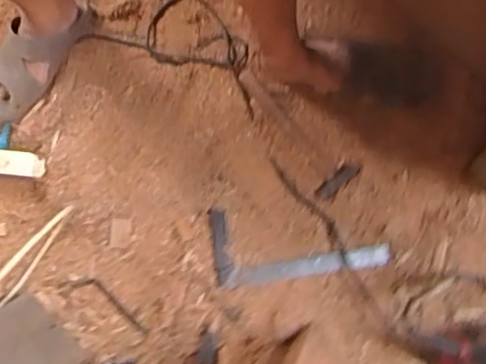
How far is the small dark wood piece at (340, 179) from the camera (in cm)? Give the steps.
Edge pixels: (318, 199), (357, 164)
True size ≈ 9.5 cm
Apparent size = √((357 - 318)² + (199 - 164)²) = 52 px
Focal length ≈ 580 px
Distance from the camera = focal length · true size / apparent size = 580 · 9.5 / 52 = 106.0 cm
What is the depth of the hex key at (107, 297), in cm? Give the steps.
Edge pixels: (61, 282), (148, 332)
True size ≈ 17.1 cm
Apparent size = √((148 - 61)² + (332 - 282)²) = 100 px
Distance from the camera = focal length · true size / apparent size = 580 · 17.1 / 100 = 99.2 cm
